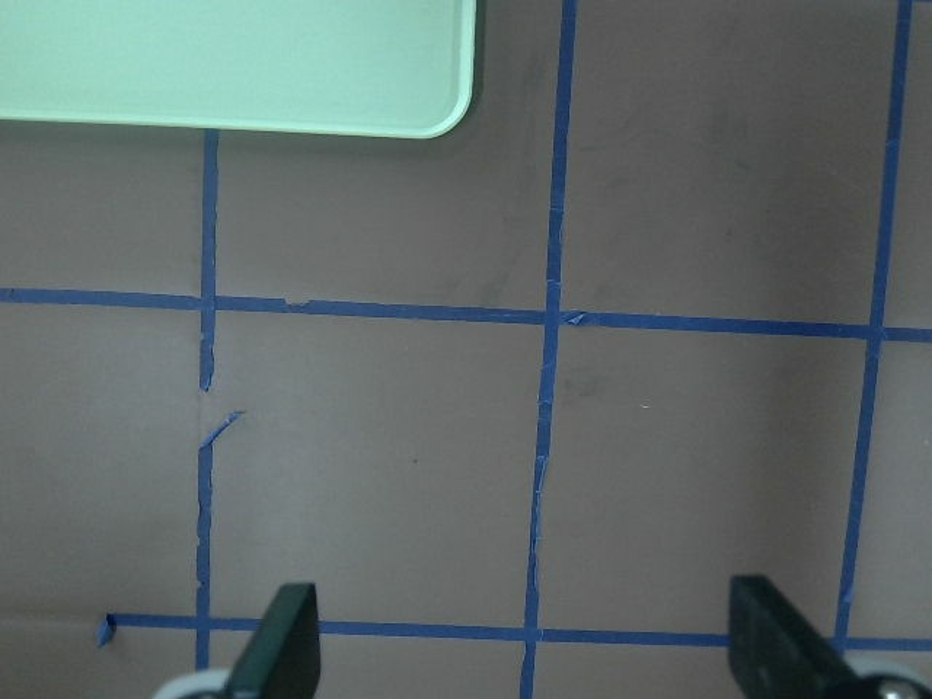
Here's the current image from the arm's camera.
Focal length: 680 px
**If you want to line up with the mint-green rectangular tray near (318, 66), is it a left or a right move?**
Left for the mint-green rectangular tray near (318, 66).

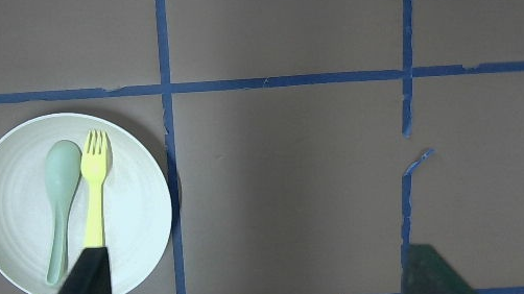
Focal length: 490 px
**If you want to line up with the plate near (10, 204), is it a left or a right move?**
Left for the plate near (10, 204).

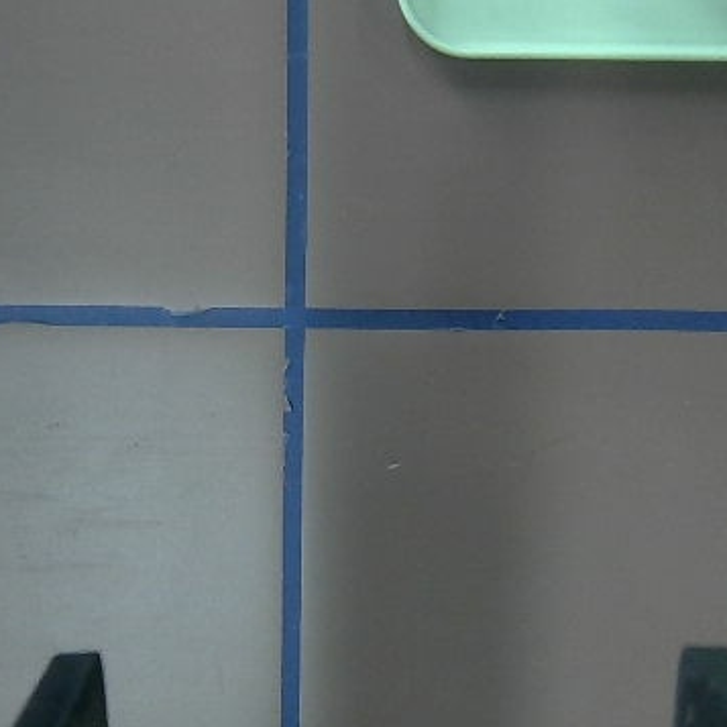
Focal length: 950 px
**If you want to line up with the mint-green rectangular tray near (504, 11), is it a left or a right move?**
Right for the mint-green rectangular tray near (504, 11).

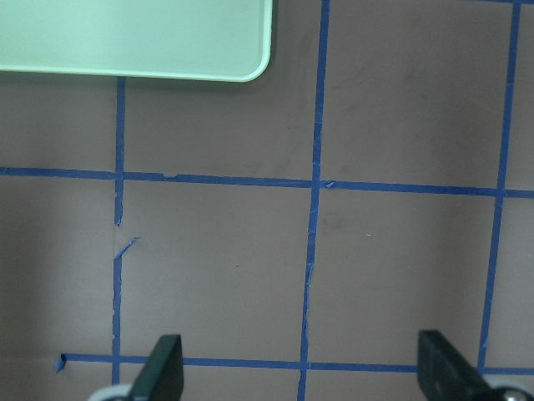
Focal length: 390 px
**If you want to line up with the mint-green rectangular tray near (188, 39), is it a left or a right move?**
Left for the mint-green rectangular tray near (188, 39).

